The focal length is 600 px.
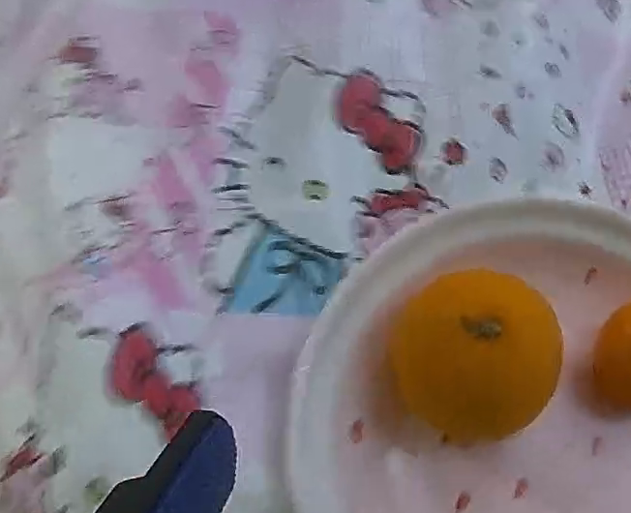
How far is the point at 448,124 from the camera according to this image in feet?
0.89

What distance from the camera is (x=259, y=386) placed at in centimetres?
22.7

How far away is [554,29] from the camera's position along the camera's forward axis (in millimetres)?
287

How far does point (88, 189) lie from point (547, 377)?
200mm

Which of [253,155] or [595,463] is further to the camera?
[253,155]

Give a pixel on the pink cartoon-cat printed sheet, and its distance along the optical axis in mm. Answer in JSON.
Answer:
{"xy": [547, 26], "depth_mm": 285}

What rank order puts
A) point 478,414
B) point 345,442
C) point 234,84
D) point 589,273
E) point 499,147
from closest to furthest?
point 478,414 → point 345,442 → point 589,273 → point 499,147 → point 234,84

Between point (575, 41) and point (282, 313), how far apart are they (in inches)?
8.41

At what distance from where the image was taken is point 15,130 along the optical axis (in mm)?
279

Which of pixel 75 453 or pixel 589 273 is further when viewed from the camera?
pixel 589 273

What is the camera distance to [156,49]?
291mm

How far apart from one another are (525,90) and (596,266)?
0.312 ft

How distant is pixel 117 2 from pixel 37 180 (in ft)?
0.37

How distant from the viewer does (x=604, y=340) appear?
8.52 inches

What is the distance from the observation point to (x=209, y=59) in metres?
0.29

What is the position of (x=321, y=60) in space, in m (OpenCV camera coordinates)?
(0.001, -0.099, 0.294)

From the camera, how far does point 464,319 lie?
19.3cm

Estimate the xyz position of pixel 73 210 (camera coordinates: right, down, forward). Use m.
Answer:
(-0.105, -0.019, 0.241)
